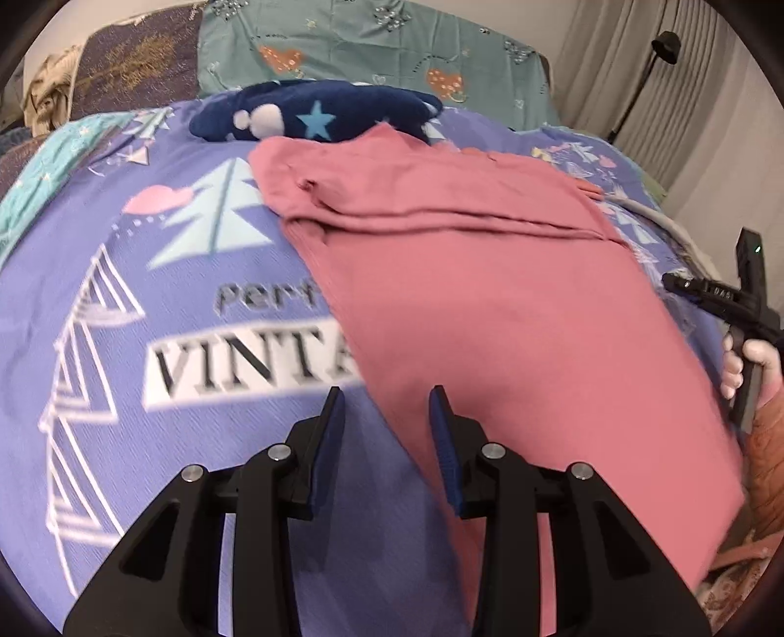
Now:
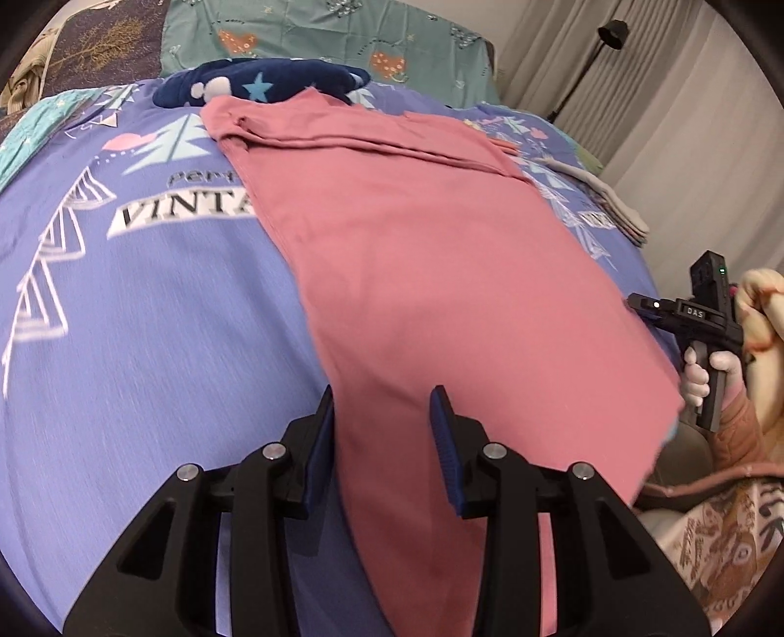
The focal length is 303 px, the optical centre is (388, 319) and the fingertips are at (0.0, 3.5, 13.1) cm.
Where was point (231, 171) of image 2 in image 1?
[308, 281]
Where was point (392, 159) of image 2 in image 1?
[505, 241]
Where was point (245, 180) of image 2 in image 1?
[334, 306]
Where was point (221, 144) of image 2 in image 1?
[286, 229]
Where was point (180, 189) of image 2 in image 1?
[237, 324]
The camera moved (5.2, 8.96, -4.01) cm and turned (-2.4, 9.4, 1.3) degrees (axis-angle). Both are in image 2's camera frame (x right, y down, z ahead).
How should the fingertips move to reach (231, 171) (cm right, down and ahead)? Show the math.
Same point in image 1: (308, 281)
Lens distortion: too large to triangulate
Depth ≈ 19.1 cm
Right of the camera ≈ -12.2 cm
Down from the camera ≈ -11.5 cm
From the fingertips = (right, down, depth) - fingertips = (-12.2, -11.5, 19.1) - (0.0, 3.5, 13.1) = (-12.2, -15.0, 6.0) cm
Between the fingers? no
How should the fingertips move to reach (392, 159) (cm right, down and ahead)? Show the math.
Same point in image 1: (505, 241)
Lens distortion: too large to triangulate
Depth ≈ 27.6 cm
Right of the camera ≈ 0.4 cm
Down from the camera ≈ -16.2 cm
From the fingertips = (right, down, depth) - fingertips = (0.4, -16.2, 27.6) - (0.0, 3.5, 13.1) = (0.4, -19.7, 14.5) cm
Between the fingers? no
